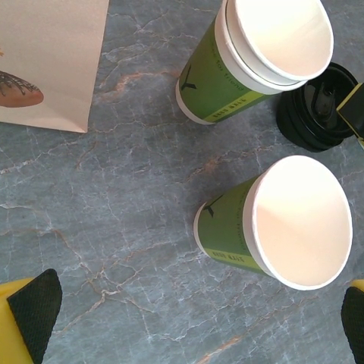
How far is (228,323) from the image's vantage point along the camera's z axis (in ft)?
0.905

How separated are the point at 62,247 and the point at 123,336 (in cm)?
8.6

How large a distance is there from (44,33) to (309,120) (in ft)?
0.865

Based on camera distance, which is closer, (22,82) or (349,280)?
(22,82)

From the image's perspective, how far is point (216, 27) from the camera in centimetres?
20.5

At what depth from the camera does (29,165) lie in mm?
233

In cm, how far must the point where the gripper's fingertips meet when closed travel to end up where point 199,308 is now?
19.1

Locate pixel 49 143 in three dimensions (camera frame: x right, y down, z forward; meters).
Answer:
(-0.106, -0.031, 0.242)

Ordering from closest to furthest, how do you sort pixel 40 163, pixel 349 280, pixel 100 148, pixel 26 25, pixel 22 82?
pixel 26 25 < pixel 22 82 < pixel 40 163 < pixel 100 148 < pixel 349 280

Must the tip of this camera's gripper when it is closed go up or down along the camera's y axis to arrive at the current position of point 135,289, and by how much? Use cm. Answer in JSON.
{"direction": "down", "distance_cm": 5.4}

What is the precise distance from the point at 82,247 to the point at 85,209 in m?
0.030

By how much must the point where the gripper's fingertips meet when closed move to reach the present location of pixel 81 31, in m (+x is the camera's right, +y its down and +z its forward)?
(-0.049, -0.102, 0.040)

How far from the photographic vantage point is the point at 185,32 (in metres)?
0.319

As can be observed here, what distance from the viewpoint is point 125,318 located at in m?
0.240

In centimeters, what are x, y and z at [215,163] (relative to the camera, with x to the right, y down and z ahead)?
(3.5, -1.9, 30.3)

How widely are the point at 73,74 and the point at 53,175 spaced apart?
99 mm

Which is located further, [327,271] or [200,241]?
[200,241]

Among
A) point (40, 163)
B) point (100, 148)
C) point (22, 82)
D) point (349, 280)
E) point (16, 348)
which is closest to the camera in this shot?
point (16, 348)

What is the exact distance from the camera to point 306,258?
0.214 m

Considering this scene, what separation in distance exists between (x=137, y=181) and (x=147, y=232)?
0.045m

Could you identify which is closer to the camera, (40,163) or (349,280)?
(40,163)

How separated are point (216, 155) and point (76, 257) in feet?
0.532

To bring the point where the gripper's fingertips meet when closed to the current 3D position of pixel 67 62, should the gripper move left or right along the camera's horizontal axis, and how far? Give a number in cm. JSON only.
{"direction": "left", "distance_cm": 6.4}

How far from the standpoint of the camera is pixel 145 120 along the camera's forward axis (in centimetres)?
28.0

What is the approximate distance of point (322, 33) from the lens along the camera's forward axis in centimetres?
21.8

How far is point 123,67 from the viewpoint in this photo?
281 millimetres

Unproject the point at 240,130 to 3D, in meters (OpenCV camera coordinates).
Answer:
(0.064, -0.057, 0.325)
